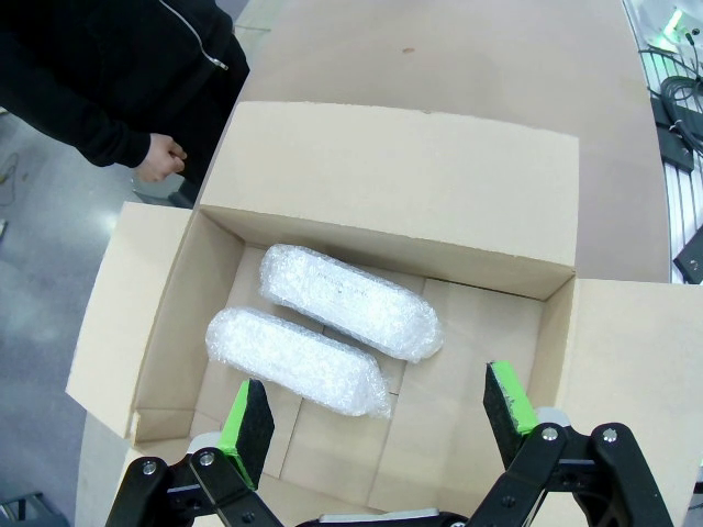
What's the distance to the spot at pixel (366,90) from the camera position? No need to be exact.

Roughly 0.50 metres

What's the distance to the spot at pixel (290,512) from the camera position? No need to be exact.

Roughly 0.32 metres

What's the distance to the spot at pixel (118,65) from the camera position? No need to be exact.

Roughly 0.51 metres

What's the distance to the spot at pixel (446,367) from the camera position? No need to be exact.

Roughly 0.37 metres

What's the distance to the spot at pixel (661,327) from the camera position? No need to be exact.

Roughly 0.23 metres

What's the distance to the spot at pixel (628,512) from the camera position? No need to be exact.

Roughly 0.06 metres

